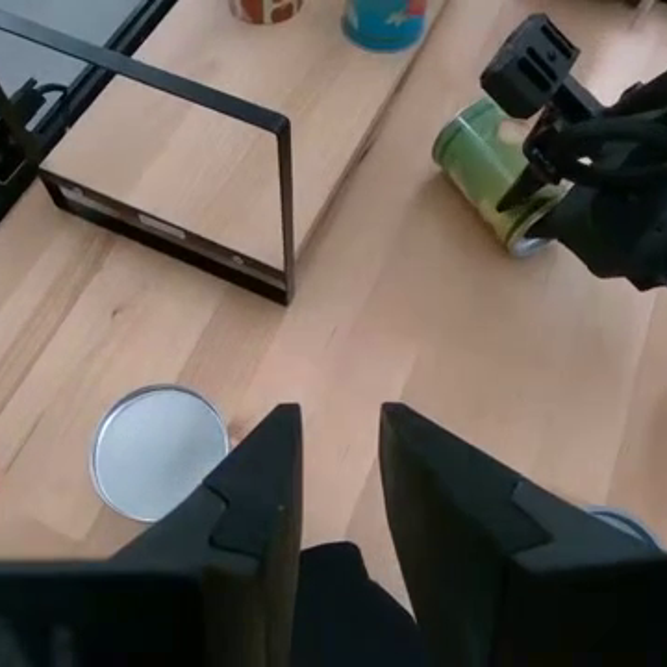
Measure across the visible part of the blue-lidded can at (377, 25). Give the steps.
Actual span ≈ 6.2 cm
Endpoints: (343, 25), (425, 25)
Span in pixels = 425 − 343 = 82 px
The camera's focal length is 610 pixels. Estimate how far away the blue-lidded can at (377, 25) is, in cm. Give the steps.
Distance = focal length × actual span / span in pixels = 610 × 6.2 / 82 = 46.1 cm
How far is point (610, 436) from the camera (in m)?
0.389
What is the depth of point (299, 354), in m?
0.416
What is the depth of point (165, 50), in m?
0.472
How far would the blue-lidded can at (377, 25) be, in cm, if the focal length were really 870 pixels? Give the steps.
Distance = focal length × actual span / span in pixels = 870 × 6.2 / 82 = 65.8 cm
